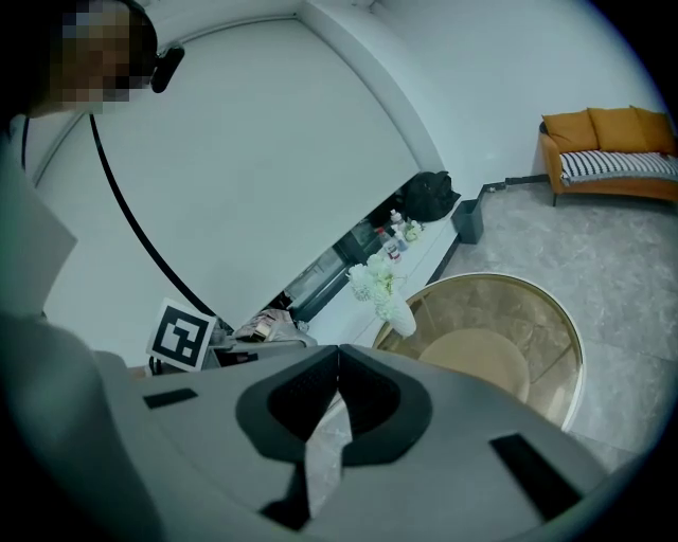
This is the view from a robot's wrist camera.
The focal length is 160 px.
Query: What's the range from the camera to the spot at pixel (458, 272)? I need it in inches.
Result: Approximately 41.0 in.
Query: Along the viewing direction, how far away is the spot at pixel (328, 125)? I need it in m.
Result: Depth: 0.776 m.
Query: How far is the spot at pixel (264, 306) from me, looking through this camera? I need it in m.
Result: Roughly 0.772 m from the viewpoint.
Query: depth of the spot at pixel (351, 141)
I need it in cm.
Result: It's 85.1 cm away.
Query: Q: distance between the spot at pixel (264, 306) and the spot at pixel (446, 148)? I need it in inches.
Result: Looks like 69.3 in.
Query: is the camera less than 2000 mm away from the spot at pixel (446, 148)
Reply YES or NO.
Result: YES
